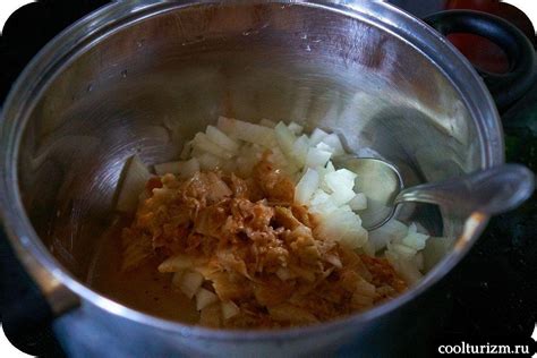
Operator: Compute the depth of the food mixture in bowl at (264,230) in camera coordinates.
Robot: Approx. 0.376 metres
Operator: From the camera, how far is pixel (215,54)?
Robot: Approx. 0.414 metres
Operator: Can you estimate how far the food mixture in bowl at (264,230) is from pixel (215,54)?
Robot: Approx. 0.086 metres
